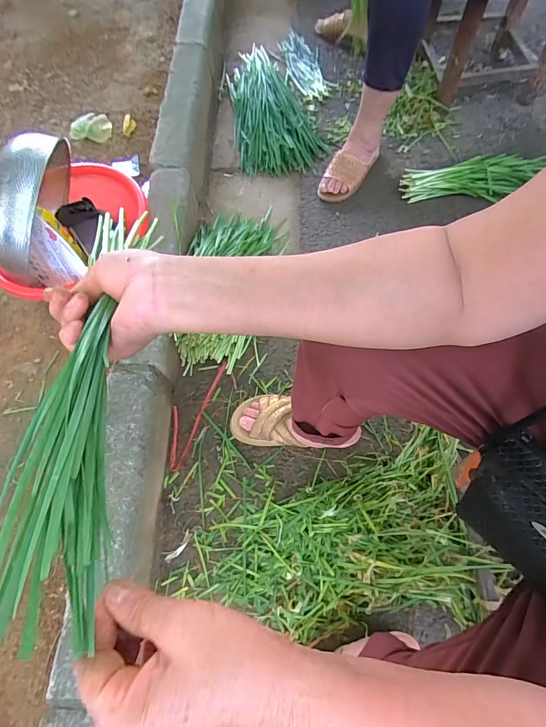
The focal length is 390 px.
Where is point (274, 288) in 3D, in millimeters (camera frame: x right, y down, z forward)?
(2, -51, 280)

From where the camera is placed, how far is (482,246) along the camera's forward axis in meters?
0.261

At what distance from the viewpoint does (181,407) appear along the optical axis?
0.822 m

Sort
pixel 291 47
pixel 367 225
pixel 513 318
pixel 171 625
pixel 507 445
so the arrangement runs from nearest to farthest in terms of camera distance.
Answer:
1. pixel 171 625
2. pixel 513 318
3. pixel 507 445
4. pixel 367 225
5. pixel 291 47

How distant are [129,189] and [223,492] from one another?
2.388 ft

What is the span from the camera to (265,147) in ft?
3.646

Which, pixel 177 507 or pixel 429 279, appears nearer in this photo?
pixel 429 279

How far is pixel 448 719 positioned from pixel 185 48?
5.093ft

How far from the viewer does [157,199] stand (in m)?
0.910

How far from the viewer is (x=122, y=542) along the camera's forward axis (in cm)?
59.7

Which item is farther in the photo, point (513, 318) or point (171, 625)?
point (513, 318)

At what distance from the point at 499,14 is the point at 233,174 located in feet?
2.860

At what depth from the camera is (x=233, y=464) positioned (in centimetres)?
75.8

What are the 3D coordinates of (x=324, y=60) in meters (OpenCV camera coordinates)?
(0.176, -0.978, 1.350)

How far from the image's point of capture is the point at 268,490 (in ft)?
2.392

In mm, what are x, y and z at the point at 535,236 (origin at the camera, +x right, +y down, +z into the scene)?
(158, -74, 234)

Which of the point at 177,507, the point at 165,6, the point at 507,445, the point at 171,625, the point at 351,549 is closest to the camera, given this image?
the point at 171,625

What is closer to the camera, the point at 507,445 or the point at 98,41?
the point at 507,445

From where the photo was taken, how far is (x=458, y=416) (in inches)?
14.01

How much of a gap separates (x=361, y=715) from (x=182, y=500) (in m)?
0.612

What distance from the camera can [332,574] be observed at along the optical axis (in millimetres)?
620

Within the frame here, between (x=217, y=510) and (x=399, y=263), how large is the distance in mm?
595

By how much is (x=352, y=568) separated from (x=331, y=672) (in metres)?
0.480
